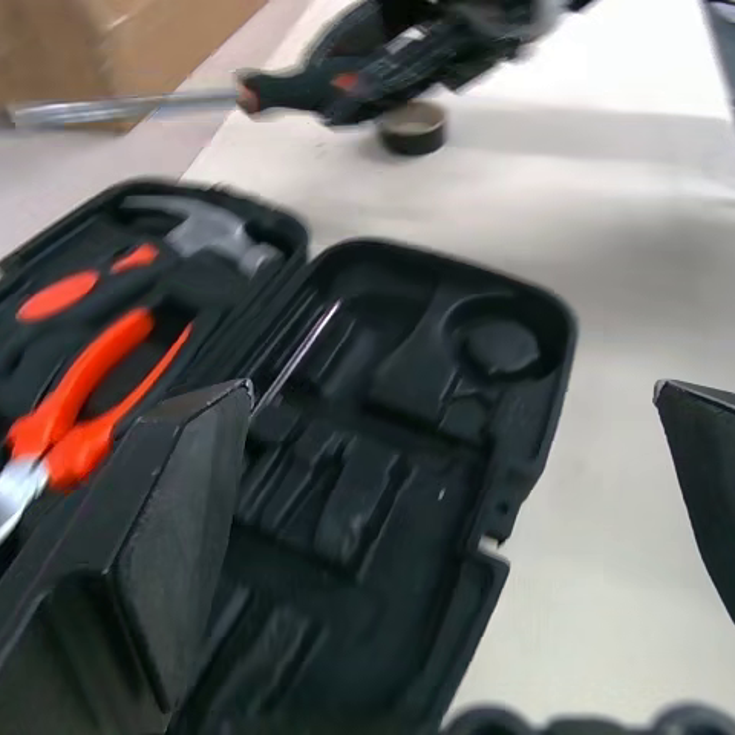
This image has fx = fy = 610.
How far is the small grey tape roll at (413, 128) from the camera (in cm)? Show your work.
Physical size ≈ 4.8 cm
Opposite edges: (377, 128), (446, 128)
Size in pixels = 446 - 377 = 69 px
Depth = focal length × physical size / size in pixels = 610 × 4.8 / 69 = 42.4 cm
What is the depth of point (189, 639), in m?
0.073
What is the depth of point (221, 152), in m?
0.422
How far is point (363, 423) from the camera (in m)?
0.258
